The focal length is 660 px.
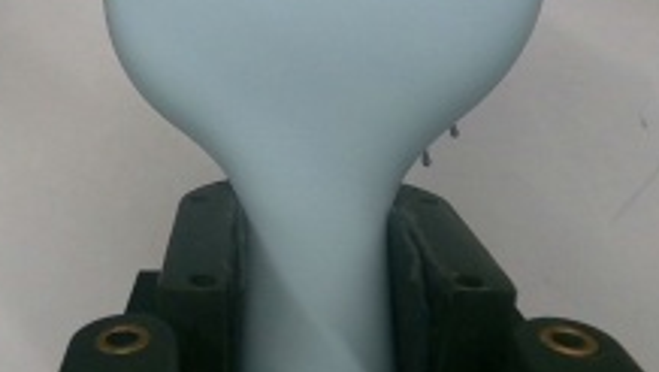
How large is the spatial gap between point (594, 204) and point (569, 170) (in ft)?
0.042

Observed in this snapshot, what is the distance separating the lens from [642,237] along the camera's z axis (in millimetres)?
198

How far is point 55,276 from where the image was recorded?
19.7cm

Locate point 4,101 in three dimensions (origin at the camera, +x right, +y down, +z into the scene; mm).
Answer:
(-121, -32, 234)

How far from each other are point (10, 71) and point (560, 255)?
20.4 centimetres

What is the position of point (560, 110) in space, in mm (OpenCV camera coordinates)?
(73, -24, 222)

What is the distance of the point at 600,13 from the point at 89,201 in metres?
0.187

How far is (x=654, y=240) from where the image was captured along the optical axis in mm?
197

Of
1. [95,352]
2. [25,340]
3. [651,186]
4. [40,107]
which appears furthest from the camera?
[40,107]

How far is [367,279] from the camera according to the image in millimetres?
94

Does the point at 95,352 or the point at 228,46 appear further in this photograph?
the point at 228,46

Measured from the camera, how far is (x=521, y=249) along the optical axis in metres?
0.197

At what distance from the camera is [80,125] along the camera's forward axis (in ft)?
0.745

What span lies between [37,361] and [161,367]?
0.140 metres

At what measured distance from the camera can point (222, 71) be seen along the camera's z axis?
9.0 cm

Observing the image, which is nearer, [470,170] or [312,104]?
[312,104]

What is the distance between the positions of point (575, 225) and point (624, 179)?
0.073ft

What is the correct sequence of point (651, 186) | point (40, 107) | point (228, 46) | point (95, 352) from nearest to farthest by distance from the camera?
point (95, 352)
point (228, 46)
point (651, 186)
point (40, 107)

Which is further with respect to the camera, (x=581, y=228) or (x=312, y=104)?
(x=581, y=228)

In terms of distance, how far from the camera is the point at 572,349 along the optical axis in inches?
2.91

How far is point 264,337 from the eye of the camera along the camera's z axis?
0.090m

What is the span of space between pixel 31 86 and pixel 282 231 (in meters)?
0.182

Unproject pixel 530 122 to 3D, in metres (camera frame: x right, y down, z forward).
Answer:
(0.063, -0.020, 0.220)
